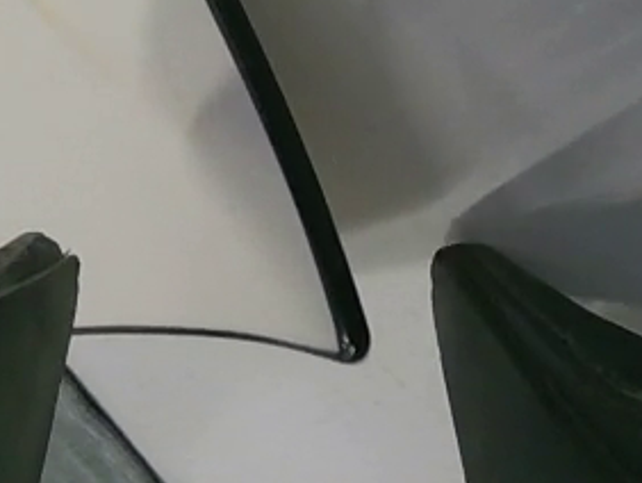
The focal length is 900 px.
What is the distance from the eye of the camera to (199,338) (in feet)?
0.772

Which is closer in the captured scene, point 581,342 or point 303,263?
point 581,342

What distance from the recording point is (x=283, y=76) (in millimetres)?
154

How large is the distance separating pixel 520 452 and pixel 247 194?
0.287 feet

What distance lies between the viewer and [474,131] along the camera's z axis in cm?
13.5

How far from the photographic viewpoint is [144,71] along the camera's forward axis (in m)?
0.178

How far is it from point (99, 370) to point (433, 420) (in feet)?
0.468

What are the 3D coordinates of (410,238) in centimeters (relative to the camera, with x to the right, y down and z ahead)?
(1.6, -0.1, 15.9)

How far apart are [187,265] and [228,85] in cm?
6.3

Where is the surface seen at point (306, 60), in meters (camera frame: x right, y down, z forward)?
(-0.003, -0.030, 0.149)

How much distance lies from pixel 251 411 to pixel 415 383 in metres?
0.068

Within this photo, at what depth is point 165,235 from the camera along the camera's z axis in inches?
8.43

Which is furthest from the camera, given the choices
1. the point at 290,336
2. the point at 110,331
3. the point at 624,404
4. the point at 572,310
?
the point at 110,331

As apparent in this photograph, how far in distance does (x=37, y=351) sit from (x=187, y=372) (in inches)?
4.94

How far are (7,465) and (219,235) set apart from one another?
9.0 centimetres

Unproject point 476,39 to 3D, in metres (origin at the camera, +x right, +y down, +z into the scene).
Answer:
(0.022, -0.028, 0.125)

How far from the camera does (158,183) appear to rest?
20.1cm

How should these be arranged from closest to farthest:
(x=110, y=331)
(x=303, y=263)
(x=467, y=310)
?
(x=467, y=310)
(x=303, y=263)
(x=110, y=331)

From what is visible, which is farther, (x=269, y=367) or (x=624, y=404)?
(x=269, y=367)

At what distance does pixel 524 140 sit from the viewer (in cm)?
13.1

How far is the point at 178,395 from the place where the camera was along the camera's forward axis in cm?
26.4

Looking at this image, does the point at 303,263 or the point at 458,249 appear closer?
the point at 458,249

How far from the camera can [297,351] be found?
0.681 ft
